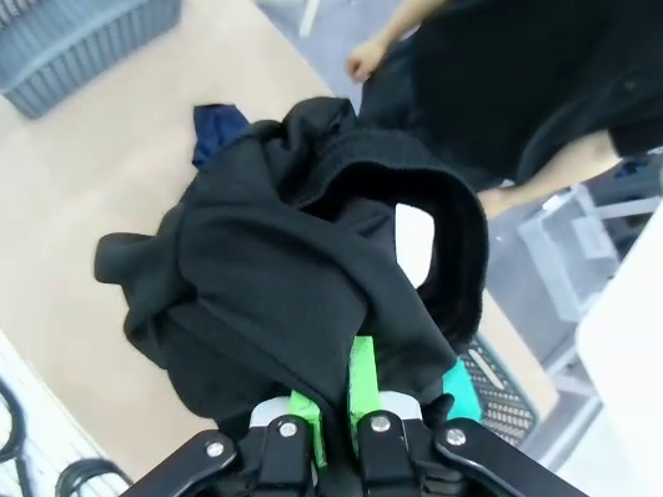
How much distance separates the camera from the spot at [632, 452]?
79.8cm
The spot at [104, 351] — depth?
54.5cm
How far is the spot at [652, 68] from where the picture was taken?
42.4cm
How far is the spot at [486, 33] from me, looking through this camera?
59.4cm
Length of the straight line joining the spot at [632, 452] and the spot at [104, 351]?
107.3cm
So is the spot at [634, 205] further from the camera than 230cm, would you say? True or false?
false
